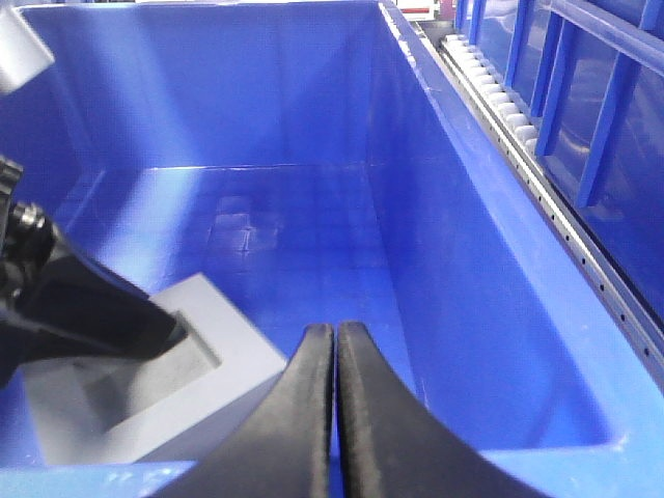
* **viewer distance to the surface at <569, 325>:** 0.145 metres.
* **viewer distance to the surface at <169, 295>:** 0.269 metres.
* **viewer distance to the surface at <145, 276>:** 0.410 metres.
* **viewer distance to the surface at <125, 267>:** 0.420 metres.
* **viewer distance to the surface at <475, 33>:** 0.868 metres.
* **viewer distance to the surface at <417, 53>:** 0.347 metres.
